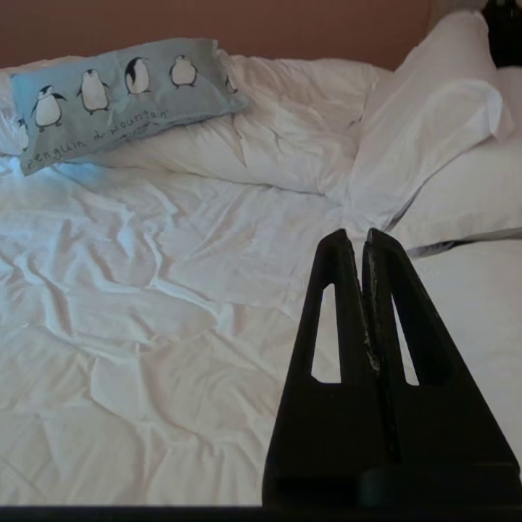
(1) 17 centimeters wide hole, the penguin pillow near <108, 98> pass or not
Solution: No
(2) Estimate, in the real 3D scene, the distance from the white sheet near <82, 291> to the penguin pillow near <108, 98>. Answer in cm. Use a full sentence.
Solution: As the crow flies, the white sheet near <82, 291> to the penguin pillow near <108, 98> is 53.8 centimeters.
(3) Pick the nearer of the penguin pillow near <108, 98> and the white sheet near <82, 291>. Use a full sentence.
Solution: Between the white sheet near <82, 291> and the penguin pillow near <108, 98>, the nearer to the camera turns out to be the white sheet.
(4) how long is the penguin pillow near <108, 98>
Answer in cm. Use a full sentence.
Solution: The estimate for the length of the penguin pillow near <108, 98> is 53.0 centimeters.
